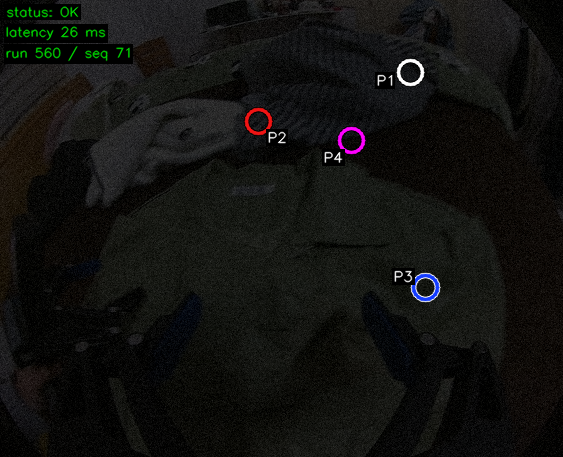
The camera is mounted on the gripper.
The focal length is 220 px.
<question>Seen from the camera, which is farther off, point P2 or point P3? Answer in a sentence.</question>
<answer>Point P2 is the farther one.</answer>
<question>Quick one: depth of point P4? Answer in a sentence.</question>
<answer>I'd estimate 34.2 cm.</answer>
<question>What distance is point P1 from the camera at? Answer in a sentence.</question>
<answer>I'd estimate 31.5 cm.</answer>
